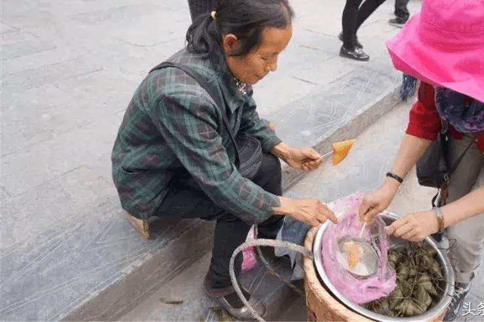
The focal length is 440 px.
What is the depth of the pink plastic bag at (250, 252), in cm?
215.6
